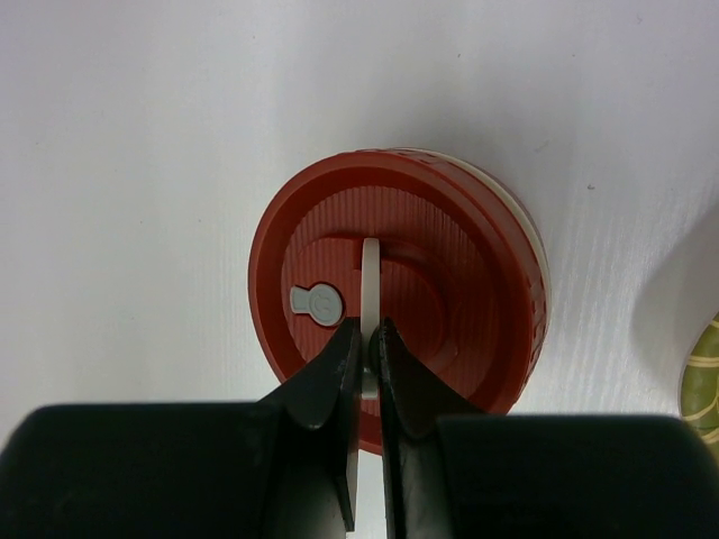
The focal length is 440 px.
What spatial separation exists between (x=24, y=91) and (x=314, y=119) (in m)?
0.236

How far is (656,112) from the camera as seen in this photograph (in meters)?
0.166

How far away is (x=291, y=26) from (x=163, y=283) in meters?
0.181

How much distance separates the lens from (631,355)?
18.9cm

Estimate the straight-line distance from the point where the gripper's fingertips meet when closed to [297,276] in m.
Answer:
0.035

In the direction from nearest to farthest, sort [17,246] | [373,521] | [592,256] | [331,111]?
[592,256] < [331,111] < [373,521] < [17,246]

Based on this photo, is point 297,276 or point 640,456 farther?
point 297,276

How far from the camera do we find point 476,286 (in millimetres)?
144

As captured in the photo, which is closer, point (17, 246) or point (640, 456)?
point (640, 456)

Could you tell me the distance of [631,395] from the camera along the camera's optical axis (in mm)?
192

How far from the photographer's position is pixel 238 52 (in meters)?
0.233

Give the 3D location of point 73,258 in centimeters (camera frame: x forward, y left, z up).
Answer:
(32.7, 22.0, 0.9)

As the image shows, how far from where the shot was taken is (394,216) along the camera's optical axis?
0.148 meters

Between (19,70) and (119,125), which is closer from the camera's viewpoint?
(119,125)

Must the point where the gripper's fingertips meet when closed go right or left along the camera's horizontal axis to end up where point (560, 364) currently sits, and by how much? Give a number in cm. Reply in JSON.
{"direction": "right", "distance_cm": 8.9}

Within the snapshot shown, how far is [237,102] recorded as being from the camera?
24.0 cm

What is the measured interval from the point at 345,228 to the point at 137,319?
22.8 centimetres

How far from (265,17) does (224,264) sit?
0.456 ft

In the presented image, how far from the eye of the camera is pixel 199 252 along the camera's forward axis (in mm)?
275

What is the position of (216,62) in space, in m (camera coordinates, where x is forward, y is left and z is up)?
(0.240, 0.082, 0.114)

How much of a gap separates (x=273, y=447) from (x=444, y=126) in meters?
0.189

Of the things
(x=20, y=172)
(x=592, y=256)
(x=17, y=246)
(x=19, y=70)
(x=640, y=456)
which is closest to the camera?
(x=640, y=456)

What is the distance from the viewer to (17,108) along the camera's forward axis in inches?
12.37

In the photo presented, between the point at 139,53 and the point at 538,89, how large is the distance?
0.228 meters

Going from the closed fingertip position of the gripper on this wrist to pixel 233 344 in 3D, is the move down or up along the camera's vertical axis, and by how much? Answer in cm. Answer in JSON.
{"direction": "down", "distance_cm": 2.8}

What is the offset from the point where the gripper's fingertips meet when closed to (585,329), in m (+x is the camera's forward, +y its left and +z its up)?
(0.045, -0.097, -0.007)

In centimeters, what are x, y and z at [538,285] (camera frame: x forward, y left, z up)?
(15.0, -5.9, -0.5)
